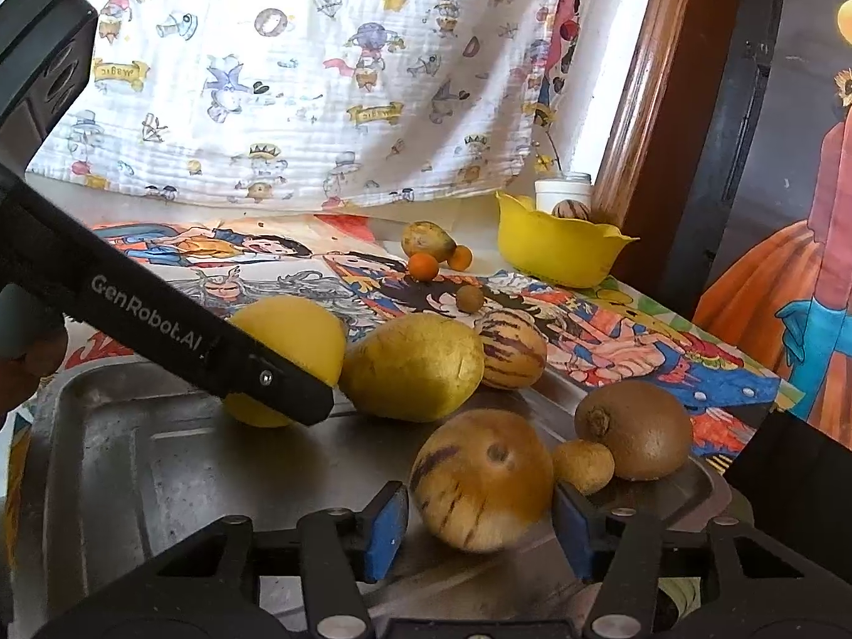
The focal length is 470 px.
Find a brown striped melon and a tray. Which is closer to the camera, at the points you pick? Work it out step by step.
Brown striped melon: at (482, 486), depth ≈ 12.8 cm
Tray: at (136, 449), depth ≈ 15.2 cm
Comparison: 12.8 < 15.2
Answer: brown striped melon
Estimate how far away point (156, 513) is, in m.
0.130
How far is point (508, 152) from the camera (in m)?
0.649
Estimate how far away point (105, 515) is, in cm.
11.8
